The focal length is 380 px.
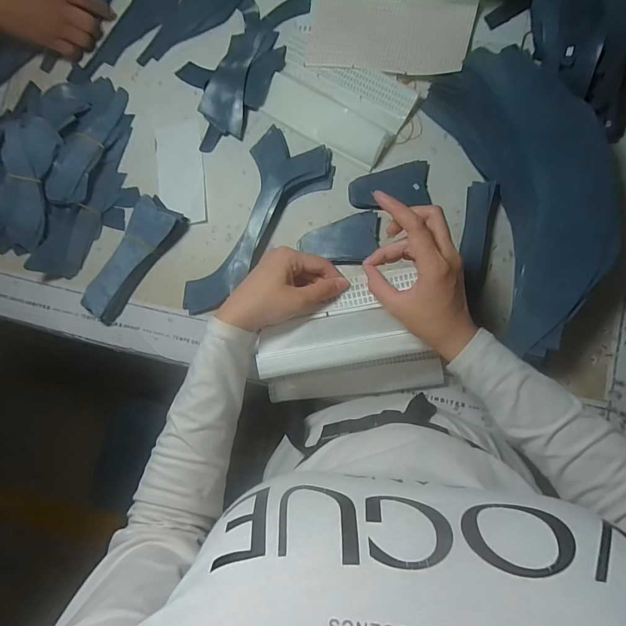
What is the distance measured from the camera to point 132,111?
547 millimetres

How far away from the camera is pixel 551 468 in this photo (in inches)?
12.29

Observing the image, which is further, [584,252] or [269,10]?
[269,10]

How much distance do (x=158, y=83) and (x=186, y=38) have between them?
0.252ft

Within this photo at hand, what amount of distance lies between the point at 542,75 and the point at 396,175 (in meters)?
0.173

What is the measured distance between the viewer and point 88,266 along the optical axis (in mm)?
536

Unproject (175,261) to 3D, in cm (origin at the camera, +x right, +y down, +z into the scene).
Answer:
(-18.6, -6.9, 51.9)

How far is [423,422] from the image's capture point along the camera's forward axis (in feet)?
1.140

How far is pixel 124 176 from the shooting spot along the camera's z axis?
0.548 metres

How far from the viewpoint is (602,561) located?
15.5 cm

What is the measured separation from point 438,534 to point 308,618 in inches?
2.58

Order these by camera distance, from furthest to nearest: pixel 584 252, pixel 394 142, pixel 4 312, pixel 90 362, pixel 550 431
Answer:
pixel 90 362, pixel 4 312, pixel 394 142, pixel 584 252, pixel 550 431

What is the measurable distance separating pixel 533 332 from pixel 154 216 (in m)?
0.461

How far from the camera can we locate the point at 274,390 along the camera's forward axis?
1.521 ft

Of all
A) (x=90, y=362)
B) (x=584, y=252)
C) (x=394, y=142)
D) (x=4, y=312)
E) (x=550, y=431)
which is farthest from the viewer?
(x=90, y=362)

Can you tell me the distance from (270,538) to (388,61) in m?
0.546

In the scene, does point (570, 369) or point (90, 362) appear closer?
point (570, 369)

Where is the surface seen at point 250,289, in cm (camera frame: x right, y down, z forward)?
(-5.7, -2.1, 34.5)

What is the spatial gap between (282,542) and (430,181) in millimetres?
442

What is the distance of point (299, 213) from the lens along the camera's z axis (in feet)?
1.640

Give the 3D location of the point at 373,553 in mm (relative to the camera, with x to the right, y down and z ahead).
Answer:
(26, 105, 166)

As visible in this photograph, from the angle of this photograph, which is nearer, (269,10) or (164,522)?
(164,522)

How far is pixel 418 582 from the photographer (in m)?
0.155
